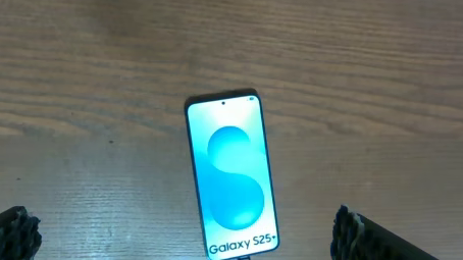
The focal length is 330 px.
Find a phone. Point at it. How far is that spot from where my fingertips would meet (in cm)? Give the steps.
Where the fingertips would meet: pixel (184, 230), depth: about 9.5 cm
Phone: pixel (229, 155), depth: about 31.9 cm
Ahead = object depth - fingertip depth = 31.9 - 9.5 = 22.4 cm
Right of the fingertips: about 4.1 cm
Down from the fingertips: about 0.6 cm
Straight-line distance = sqrt(ahead^2 + right^2 + down^2) = sqrt(22.4^2 + 4.1^2 + 0.6^2) = 22.8 cm
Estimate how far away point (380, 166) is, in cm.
35.4
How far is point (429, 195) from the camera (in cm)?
36.3
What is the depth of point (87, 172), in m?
0.309
